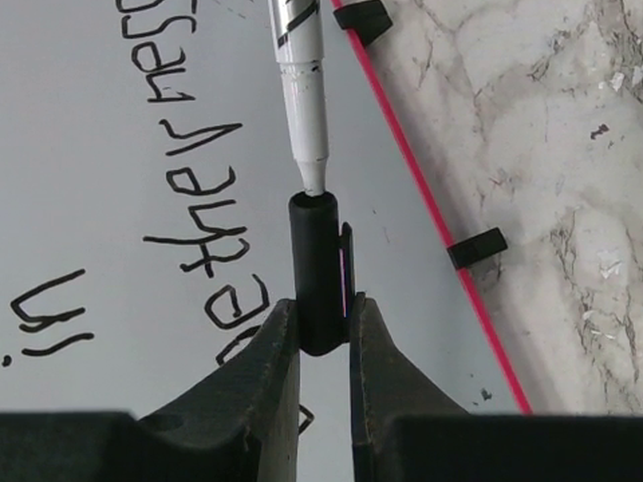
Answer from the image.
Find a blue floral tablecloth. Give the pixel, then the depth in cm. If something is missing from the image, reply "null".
null
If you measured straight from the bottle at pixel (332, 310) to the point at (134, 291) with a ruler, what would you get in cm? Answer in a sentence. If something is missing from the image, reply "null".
null
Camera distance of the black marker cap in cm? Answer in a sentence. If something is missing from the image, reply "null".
In this image, the depth of the black marker cap is roughly 13.0 cm.
